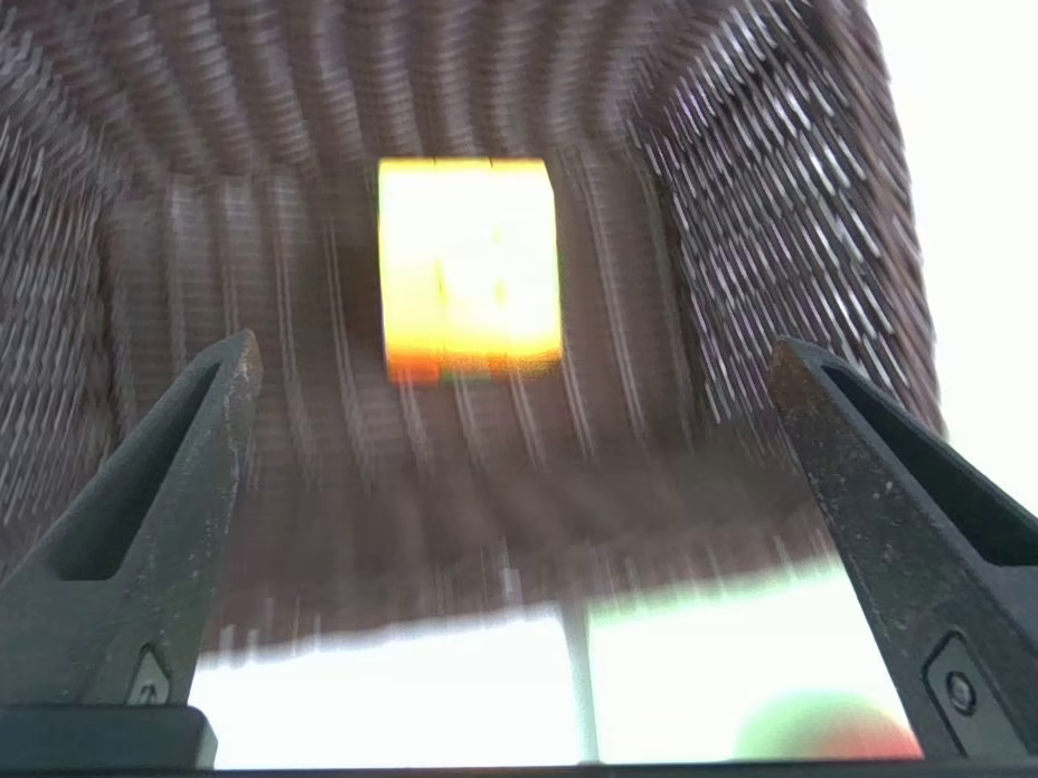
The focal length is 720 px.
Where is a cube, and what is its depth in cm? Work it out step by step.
Pixel: (469, 266)
Edges: (379, 271), (558, 261)
Apparent size = √((558 − 379)² + (271 − 261)²) = 179 px
True size ≈ 6.0 cm
Depth = focal length × true size / apparent size = 720 × 6.0 / 179 = 24.1 cm
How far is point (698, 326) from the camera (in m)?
0.301
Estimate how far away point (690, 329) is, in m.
0.304
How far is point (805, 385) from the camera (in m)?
0.109
